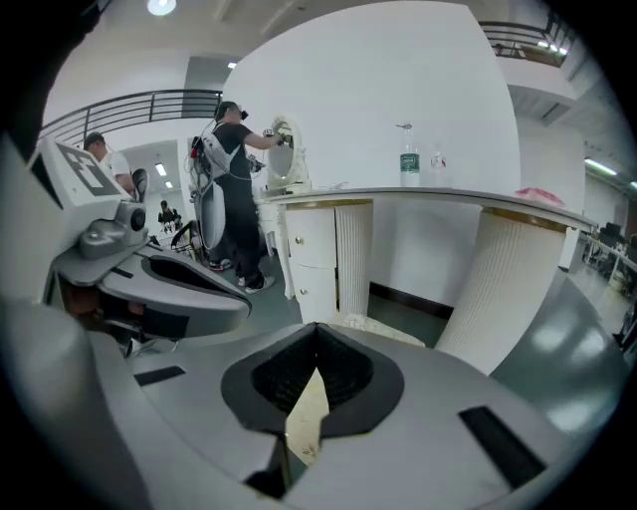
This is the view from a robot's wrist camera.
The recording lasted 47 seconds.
[request] Report the depth difference of point (248,276) with respect to point (368,212). Round it.
[reply] Approx. 66 cm
[request] Which is farther from the spot the photo was taken from, point (363,207) or point (280,285)?
[reply] Point (280,285)
[request] what's the real distance point (266,222) to the point at (374,328)
Round it.
[reply] Approx. 96 cm
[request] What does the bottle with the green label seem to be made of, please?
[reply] It seems to be made of clear plastic.
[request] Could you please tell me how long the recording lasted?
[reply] 47 seconds
[request] What's the camera depth reading for the point at (374,328)? Round it.
[reply] Approx. 36 cm
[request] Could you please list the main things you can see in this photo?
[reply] There is a white dressing table with drawers and a mirror, bottles, two people on the left, railings, and grey robotic equipment.
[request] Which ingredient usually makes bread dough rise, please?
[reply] Yeast
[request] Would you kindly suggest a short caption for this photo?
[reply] Fisheye view of a robotics workspace
